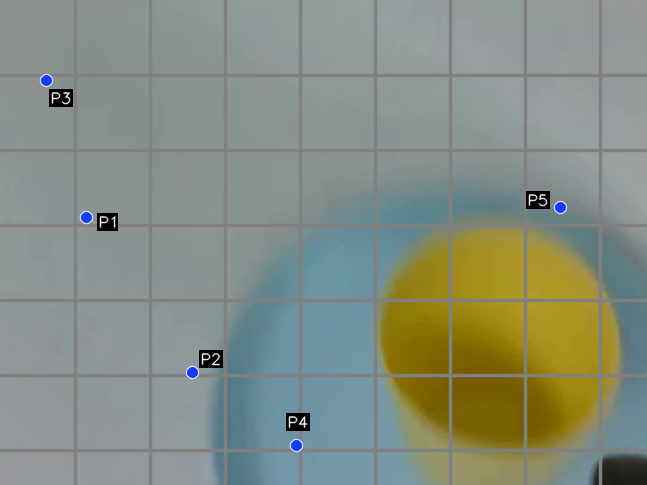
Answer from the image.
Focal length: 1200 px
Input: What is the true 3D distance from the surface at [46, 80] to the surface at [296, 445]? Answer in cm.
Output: Roughly 20.7 centimetres.
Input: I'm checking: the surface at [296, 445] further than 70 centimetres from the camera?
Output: No.
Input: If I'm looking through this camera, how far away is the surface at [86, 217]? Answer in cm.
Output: Roughly 50.7 centimetres.
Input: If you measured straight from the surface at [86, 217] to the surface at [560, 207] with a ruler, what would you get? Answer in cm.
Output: Roughly 19.5 centimetres.
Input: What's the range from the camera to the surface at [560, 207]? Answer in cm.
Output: Roughly 49.4 centimetres.
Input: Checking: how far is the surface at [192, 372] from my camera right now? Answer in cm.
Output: Roughly 47.5 centimetres.
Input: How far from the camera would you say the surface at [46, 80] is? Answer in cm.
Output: Roughly 54.0 centimetres.
